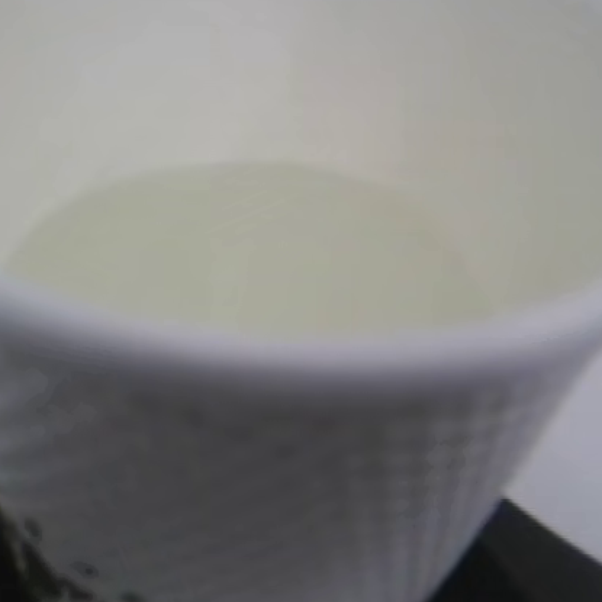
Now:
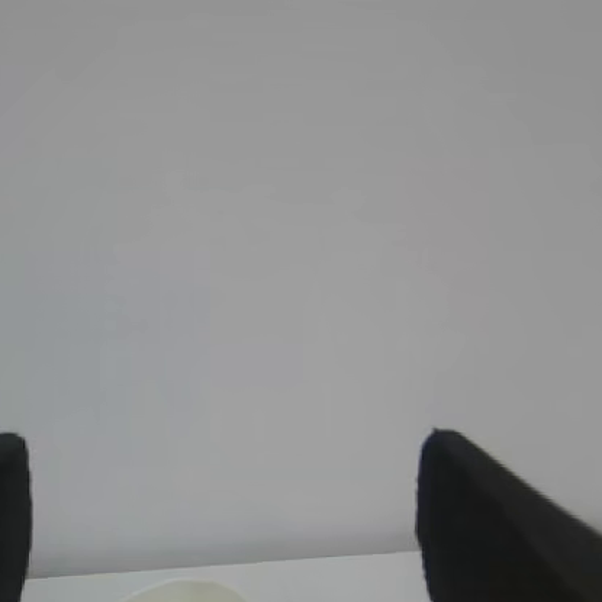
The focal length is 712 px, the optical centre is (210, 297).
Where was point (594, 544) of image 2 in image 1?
on the gripper
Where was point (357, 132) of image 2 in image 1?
out of view
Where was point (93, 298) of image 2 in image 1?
out of view
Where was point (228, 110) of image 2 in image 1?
out of view
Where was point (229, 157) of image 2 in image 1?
out of view
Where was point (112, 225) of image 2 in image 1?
out of view
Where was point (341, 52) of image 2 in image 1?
out of view
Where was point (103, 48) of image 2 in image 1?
out of view
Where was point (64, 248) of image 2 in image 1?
out of view
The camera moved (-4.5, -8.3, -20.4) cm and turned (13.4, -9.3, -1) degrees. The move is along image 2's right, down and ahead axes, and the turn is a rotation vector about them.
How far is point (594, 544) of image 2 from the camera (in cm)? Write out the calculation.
Same point in image 1: it moves with the camera, so can't triangulate
Depth by eye ~ 8.0 cm
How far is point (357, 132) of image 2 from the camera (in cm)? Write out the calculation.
Same point in image 1: out of view, so can't triangulate
Depth by eye ~ 43.4 cm
